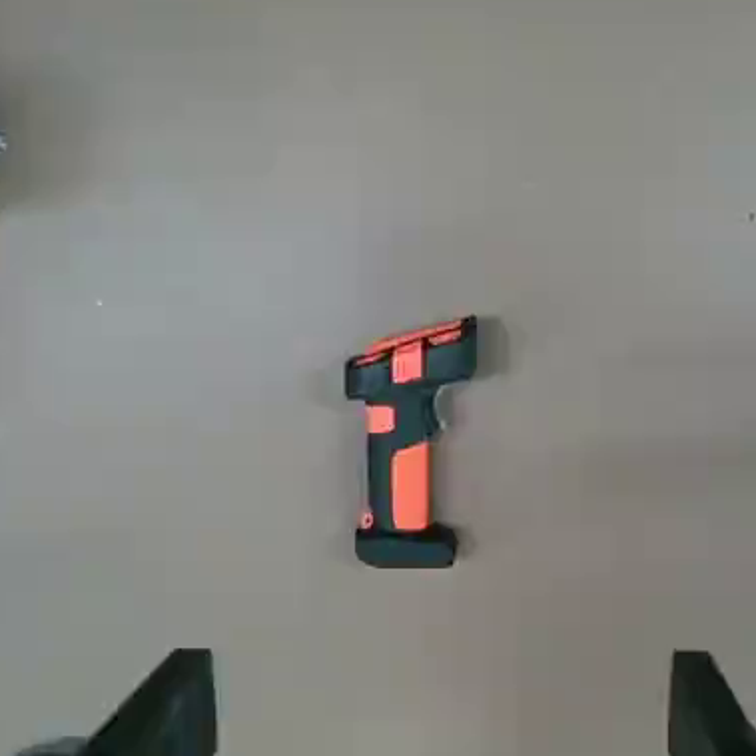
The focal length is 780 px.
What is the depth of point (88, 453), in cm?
61.9
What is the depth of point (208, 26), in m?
0.576
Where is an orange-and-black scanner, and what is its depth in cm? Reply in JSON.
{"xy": [397, 376], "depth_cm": 55.7}
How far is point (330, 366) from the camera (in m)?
0.611
